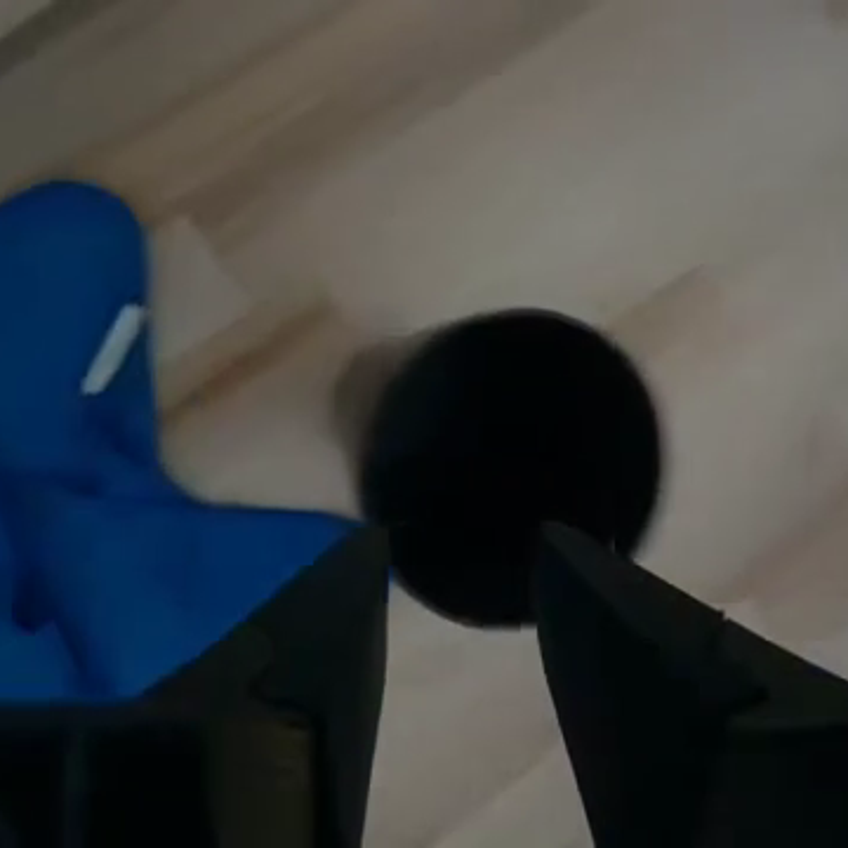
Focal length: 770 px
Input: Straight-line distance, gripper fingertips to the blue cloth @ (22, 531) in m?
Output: 0.218
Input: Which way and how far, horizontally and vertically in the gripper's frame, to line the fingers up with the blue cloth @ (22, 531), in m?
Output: 0.144 to the left, 0.071 down
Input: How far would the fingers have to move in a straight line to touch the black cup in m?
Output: 0.082
